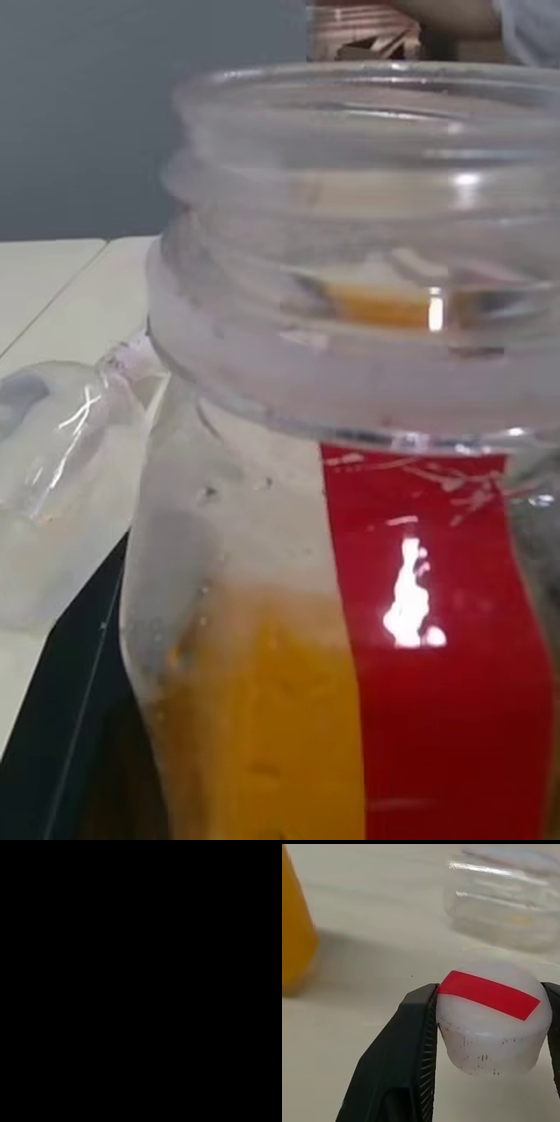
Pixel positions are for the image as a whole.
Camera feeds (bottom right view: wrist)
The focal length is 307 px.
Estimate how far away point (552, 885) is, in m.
0.222
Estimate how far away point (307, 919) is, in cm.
19.0
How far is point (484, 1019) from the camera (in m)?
0.080
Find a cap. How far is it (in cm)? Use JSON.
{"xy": [491, 1015], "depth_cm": 8.1}
